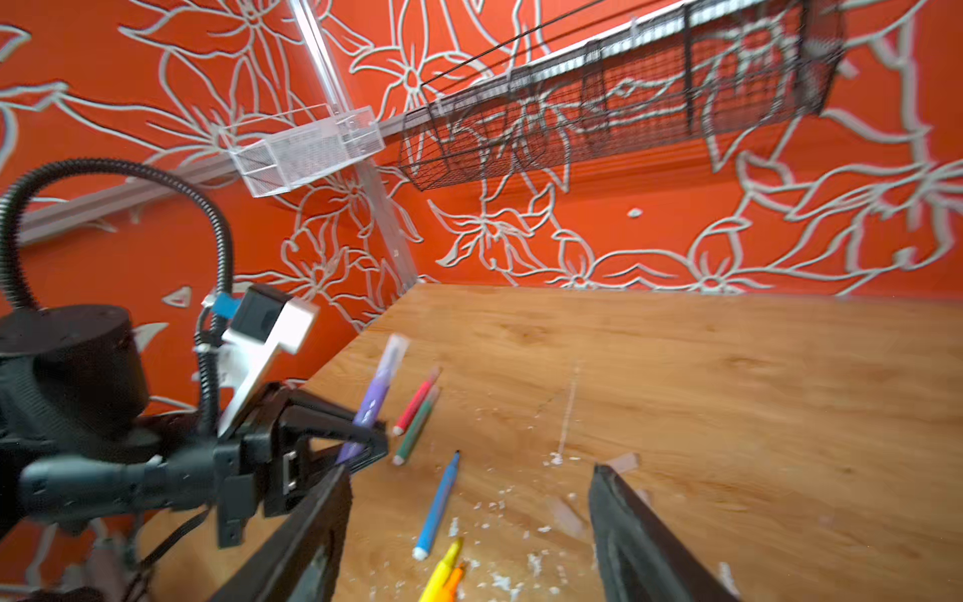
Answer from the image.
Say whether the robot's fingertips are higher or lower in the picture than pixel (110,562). The robot's fingertips are higher in the picture.
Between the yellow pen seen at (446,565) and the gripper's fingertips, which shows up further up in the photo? In the photo, the gripper's fingertips appear further up.
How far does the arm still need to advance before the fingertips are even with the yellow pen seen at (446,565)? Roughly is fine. Looks like 5 inches.
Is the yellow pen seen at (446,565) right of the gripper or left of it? Pretty sure it's left.
